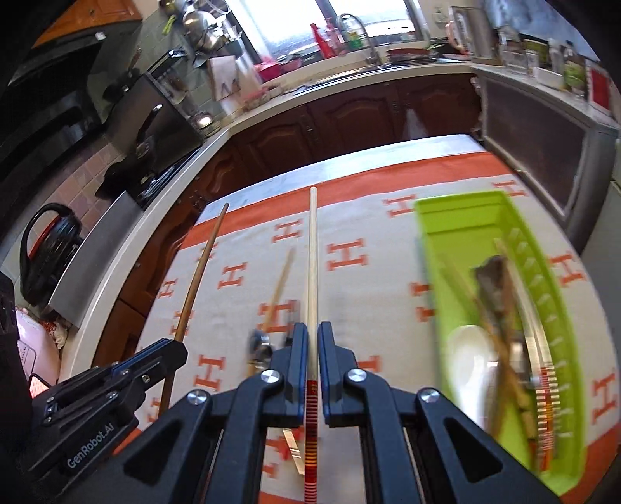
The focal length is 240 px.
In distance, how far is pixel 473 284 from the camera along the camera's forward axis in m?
0.195

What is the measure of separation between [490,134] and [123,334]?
1.342m

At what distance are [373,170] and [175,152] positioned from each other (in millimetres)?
886

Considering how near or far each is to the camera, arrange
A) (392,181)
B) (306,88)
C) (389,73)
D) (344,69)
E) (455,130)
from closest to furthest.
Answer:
(392,181) → (389,73) → (455,130) → (306,88) → (344,69)

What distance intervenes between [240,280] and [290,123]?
2.609 ft

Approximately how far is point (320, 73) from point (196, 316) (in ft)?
4.652

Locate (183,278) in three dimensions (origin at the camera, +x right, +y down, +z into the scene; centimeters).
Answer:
(-24.1, 2.0, 40.2)

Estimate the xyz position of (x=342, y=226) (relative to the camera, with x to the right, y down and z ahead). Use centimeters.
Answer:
(4.3, -5.6, 31.9)

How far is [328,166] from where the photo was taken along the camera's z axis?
0.456 m

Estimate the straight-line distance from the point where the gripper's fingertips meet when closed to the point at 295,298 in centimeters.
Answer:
14.5

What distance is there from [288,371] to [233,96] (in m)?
1.362

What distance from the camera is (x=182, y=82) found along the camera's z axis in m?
0.767

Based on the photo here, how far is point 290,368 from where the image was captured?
8.5 cm

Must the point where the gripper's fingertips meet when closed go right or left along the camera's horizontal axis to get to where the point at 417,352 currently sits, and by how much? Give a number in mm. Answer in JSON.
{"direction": "right", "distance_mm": 91}

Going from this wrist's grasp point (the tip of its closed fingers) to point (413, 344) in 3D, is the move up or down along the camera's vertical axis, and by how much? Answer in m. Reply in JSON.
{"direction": "down", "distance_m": 0.032}

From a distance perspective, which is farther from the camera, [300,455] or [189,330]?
[189,330]

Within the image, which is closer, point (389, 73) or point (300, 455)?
point (300, 455)

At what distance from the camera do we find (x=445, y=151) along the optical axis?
0.353m

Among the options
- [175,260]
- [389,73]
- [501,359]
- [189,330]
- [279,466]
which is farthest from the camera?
[389,73]

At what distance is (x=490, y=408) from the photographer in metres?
0.120

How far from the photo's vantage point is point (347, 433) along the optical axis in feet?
0.526

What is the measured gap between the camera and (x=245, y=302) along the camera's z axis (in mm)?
299

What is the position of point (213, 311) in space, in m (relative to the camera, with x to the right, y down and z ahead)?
(-0.139, 0.062, 0.312)

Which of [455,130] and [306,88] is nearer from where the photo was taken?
[455,130]

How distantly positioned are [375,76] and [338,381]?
0.983 m

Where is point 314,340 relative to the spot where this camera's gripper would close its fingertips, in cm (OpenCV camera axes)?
(0.1, 0.0, -1.4)

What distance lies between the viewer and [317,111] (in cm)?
79.7
